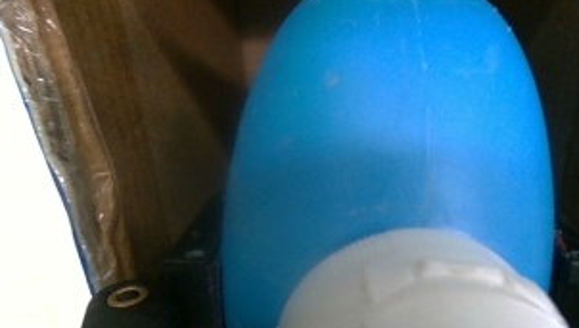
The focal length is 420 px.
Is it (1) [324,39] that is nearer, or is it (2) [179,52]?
(1) [324,39]

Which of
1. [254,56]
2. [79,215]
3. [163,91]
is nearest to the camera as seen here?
[79,215]

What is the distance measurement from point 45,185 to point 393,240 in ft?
0.793

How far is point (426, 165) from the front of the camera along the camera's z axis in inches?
2.57

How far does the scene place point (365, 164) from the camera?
0.066m

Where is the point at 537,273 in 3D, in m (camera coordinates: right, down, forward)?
(0.044, 0.019, 0.069)

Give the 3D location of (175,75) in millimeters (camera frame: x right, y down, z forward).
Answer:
(-24, -19, 92)

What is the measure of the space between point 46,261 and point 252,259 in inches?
9.42

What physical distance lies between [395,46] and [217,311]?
57 millimetres

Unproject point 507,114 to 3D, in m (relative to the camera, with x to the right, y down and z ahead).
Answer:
(0.037, -0.009, 0.069)

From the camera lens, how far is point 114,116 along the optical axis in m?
0.063

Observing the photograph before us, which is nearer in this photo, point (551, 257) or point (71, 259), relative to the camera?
point (551, 257)

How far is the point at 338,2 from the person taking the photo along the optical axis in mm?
74

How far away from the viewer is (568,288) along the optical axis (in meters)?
0.066

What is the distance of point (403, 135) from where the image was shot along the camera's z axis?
0.216 ft

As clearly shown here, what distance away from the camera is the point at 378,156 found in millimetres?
66

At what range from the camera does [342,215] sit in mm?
67

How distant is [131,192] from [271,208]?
2.2cm

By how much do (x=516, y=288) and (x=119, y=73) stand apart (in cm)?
6.6

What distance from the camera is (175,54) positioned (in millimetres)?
94

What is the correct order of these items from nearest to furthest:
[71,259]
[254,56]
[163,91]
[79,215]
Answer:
[79,215] < [163,91] < [254,56] < [71,259]

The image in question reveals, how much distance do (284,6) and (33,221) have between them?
0.192 metres
